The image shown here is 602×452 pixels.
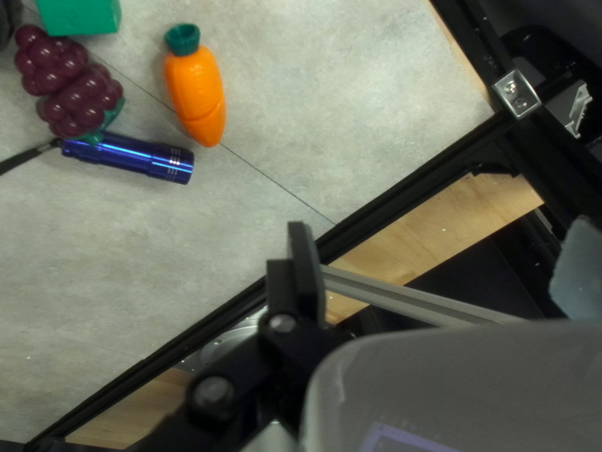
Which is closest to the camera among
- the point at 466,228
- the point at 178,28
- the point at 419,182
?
the point at 178,28

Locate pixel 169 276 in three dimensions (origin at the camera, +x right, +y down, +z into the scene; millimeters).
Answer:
(-129, 50, 437)

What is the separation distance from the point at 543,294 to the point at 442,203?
0.233 meters

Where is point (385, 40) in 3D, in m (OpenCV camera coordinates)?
(0.055, -0.122, 0.302)

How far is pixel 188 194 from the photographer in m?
0.366

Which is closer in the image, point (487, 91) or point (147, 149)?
point (147, 149)

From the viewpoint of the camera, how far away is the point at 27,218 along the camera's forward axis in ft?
1.152

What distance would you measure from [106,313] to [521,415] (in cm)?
46.4

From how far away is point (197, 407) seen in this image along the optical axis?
0.091m

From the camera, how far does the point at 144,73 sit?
28.4 centimetres

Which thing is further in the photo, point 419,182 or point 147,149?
point 419,182

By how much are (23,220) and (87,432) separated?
0.460 m

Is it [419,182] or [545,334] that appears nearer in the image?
[545,334]

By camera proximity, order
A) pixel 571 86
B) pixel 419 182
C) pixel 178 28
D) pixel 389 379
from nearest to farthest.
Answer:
1. pixel 389 379
2. pixel 178 28
3. pixel 571 86
4. pixel 419 182

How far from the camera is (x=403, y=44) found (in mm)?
307

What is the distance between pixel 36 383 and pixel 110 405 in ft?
0.316

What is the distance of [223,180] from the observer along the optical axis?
1.187 ft

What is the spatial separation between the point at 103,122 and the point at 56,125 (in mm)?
27

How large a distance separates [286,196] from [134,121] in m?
0.139

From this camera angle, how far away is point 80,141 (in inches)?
11.26

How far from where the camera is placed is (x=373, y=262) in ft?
1.590

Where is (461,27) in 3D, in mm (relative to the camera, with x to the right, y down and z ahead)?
(108, -134, 312)

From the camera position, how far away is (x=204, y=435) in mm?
88
